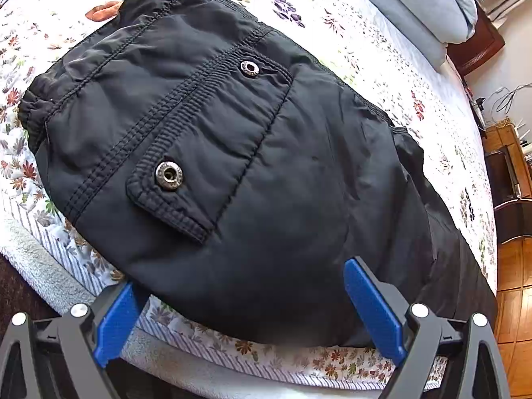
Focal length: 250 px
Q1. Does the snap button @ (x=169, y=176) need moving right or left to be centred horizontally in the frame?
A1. right

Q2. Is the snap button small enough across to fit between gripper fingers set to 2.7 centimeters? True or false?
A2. true

